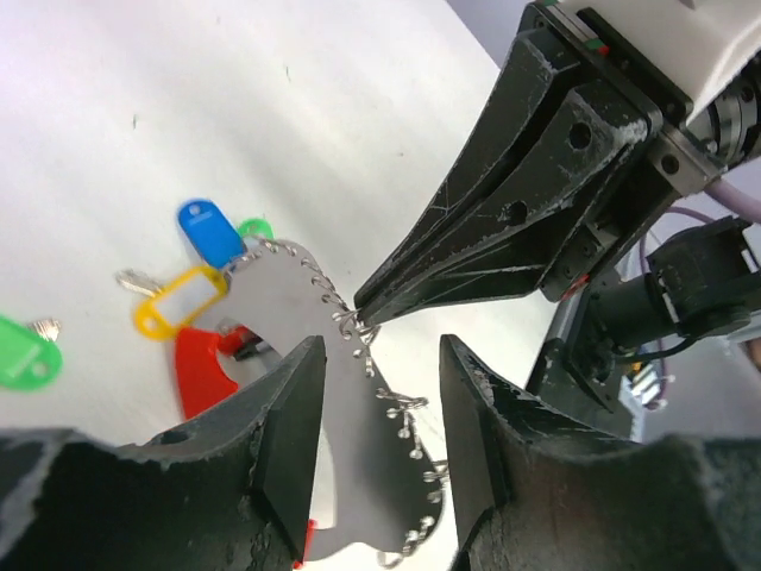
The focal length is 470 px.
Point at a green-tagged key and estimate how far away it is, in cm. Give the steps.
Location: (30, 359)
Edge pixels: (31, 331), (31, 389)
Size in pixels = 389 − 331 = 58 px
Actual size ≈ 2.3 cm
Distance from the camera = focal length × actual size / size in pixels = 470 × 2.3 / 58 = 18.6 cm
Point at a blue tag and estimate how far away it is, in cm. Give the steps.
Location: (205, 225)
Edge pixels: (192, 243), (226, 219)
Size in pixels = √((226 − 192)² + (243 − 219)²) = 42 px
Actual size ≈ 2.3 cm
Distance from the camera = focal length × actual size / size in pixels = 470 × 2.3 / 42 = 25.7 cm
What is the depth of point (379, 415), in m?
0.20
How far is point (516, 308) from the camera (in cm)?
40.7
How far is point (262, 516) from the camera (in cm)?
7.3
